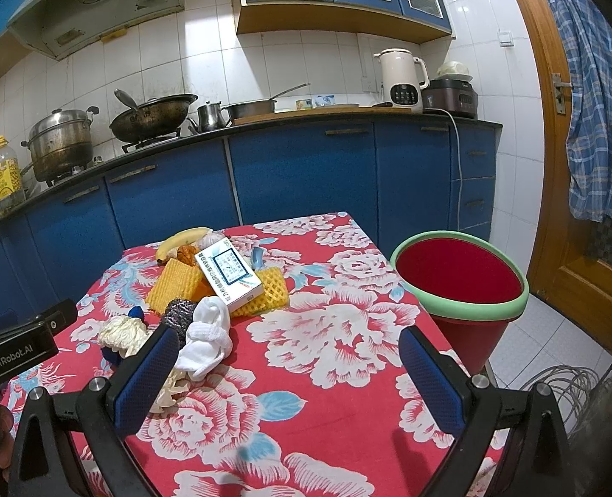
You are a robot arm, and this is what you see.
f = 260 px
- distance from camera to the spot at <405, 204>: 92 cm
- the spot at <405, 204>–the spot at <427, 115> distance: 35 cm
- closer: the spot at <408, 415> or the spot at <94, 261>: The spot at <408, 415>
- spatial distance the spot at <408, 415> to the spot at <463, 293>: 39 cm
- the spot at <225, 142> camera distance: 66 cm
